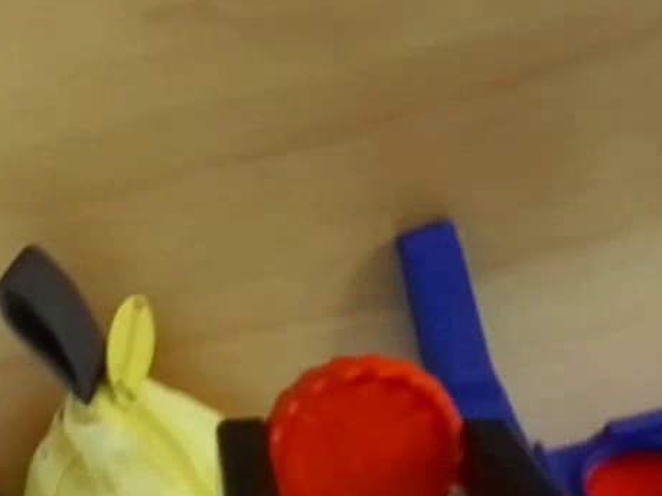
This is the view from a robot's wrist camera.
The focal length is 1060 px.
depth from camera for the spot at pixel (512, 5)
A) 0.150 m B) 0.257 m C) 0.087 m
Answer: B
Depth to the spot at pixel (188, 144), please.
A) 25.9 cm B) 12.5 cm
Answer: A
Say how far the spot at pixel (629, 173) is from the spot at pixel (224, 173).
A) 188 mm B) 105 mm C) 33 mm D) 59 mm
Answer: B
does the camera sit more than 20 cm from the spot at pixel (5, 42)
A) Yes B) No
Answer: A
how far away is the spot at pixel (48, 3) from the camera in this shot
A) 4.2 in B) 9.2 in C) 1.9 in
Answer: B
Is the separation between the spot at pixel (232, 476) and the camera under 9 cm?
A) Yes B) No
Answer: B
